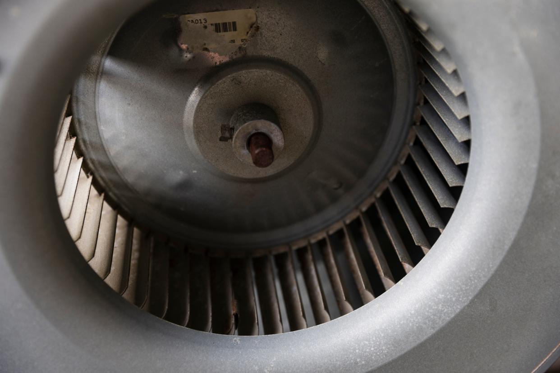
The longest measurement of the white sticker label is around 42mm.
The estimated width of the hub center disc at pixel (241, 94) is 78mm.
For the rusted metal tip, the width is 12mm.
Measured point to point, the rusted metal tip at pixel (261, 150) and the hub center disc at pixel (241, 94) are 38mm apart.
